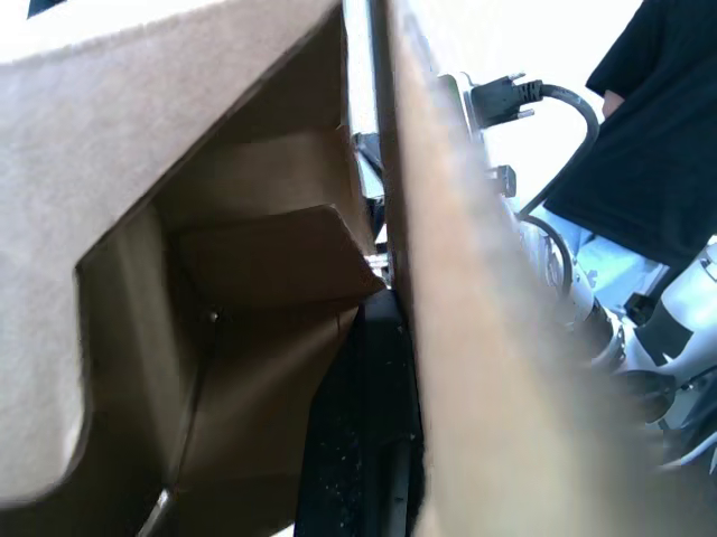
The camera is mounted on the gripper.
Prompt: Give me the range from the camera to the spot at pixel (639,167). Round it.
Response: 90 cm

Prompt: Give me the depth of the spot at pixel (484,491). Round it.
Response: 4 cm

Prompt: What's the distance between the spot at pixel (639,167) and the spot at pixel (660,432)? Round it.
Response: 76 cm

